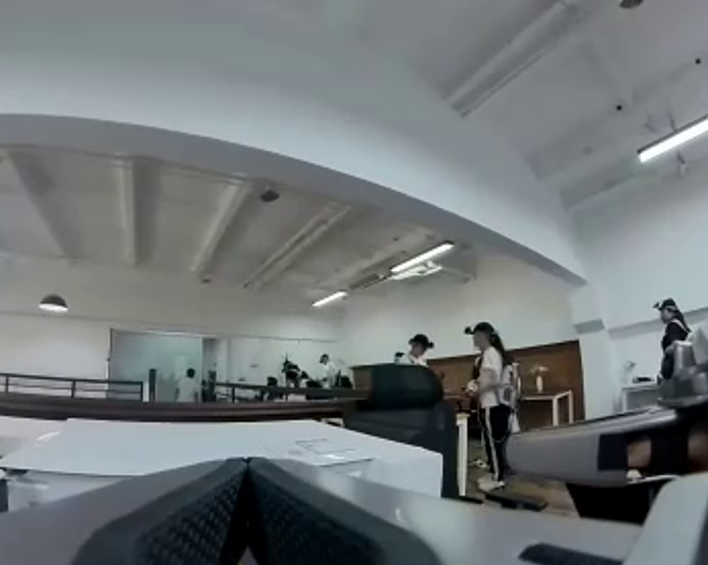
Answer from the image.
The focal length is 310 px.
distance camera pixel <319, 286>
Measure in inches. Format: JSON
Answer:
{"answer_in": 210.2}
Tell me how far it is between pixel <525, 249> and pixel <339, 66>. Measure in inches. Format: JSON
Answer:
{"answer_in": 89.1}
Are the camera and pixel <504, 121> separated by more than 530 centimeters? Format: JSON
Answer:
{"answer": false}
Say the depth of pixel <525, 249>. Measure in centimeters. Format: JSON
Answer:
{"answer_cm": 298.3}
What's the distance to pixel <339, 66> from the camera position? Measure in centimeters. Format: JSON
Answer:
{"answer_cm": 198.6}
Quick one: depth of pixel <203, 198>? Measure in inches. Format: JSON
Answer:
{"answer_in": 136.7}
